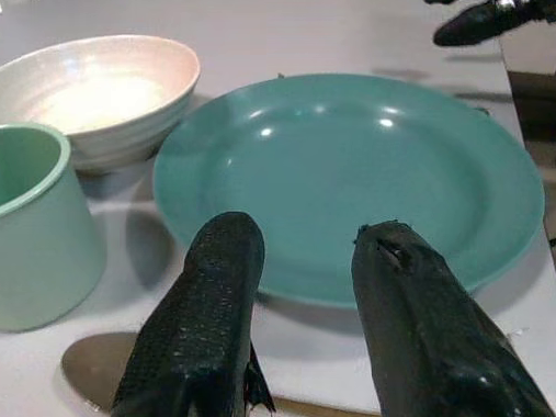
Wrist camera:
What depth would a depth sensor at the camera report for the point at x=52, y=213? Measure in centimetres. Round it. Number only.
21

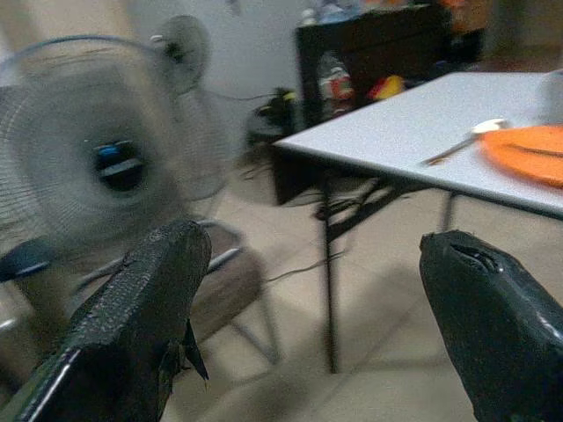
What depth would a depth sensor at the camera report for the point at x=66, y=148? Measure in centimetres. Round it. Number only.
60

